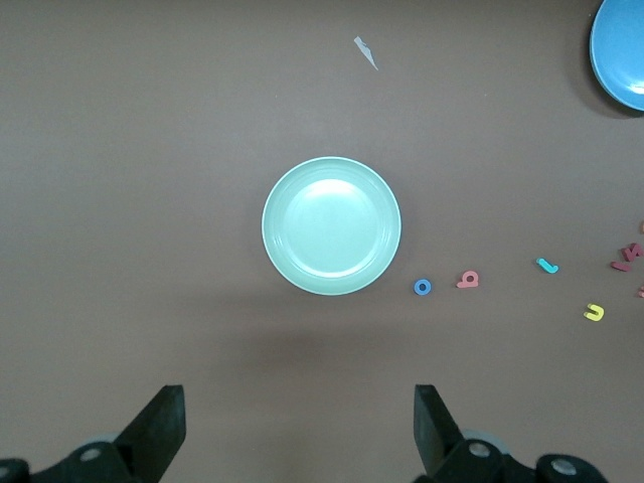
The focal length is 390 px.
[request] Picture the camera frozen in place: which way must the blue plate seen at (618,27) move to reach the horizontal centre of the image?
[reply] left
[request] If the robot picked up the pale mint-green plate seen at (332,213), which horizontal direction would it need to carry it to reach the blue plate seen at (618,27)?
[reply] right
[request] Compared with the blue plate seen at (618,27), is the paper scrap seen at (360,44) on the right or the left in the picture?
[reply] left
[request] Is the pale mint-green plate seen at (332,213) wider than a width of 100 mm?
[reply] yep
